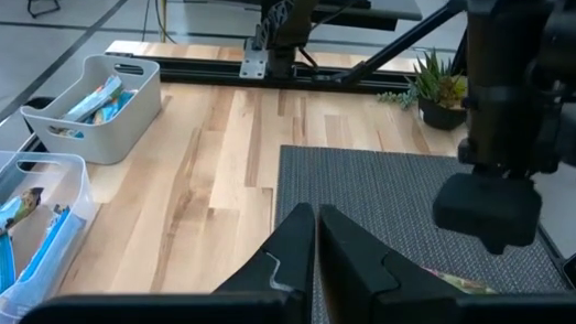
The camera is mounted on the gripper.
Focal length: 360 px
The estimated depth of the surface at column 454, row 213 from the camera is 24 centimetres.
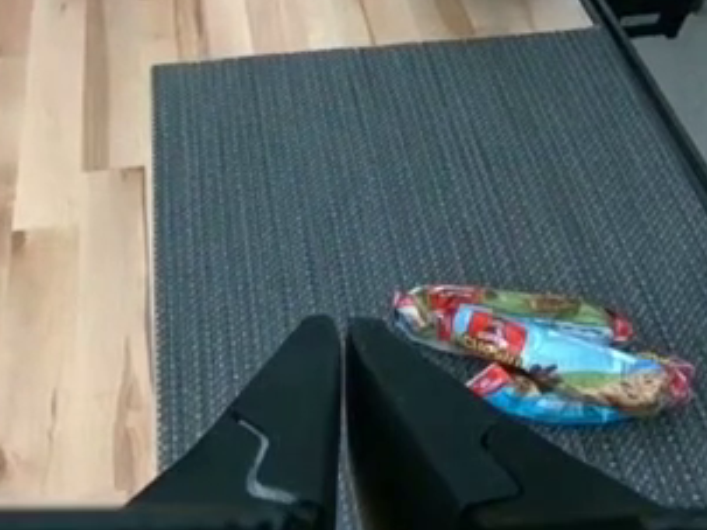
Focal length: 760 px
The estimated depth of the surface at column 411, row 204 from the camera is 50 centimetres.
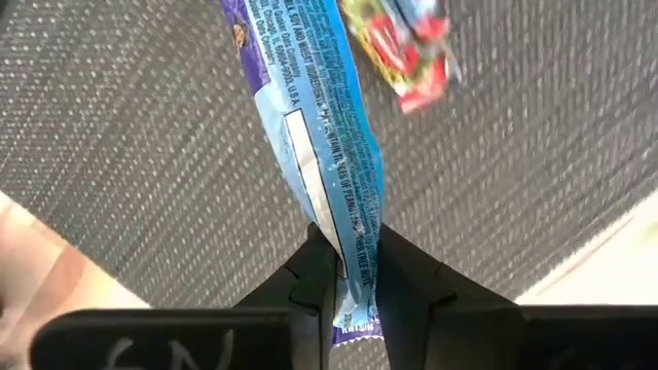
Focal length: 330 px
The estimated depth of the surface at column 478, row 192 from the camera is 20 centimetres.
